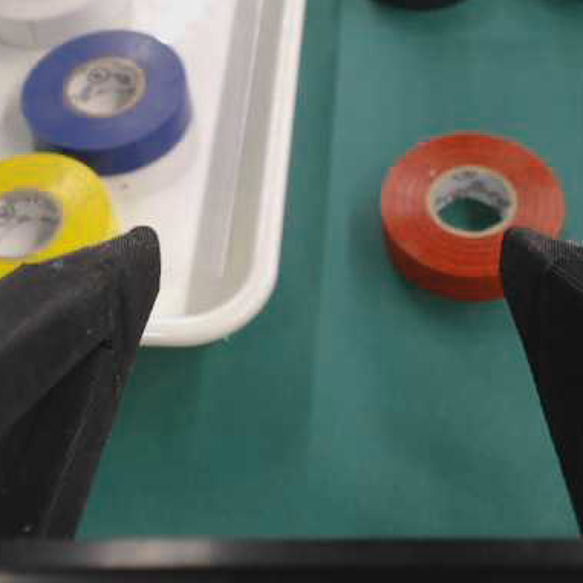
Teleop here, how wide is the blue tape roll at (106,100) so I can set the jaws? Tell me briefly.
About 0.072 m across.
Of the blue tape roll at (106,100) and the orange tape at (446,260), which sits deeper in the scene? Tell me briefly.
Probably the blue tape roll.
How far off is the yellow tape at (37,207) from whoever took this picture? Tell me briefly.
The yellow tape at (37,207) sits about 0.414 m away.
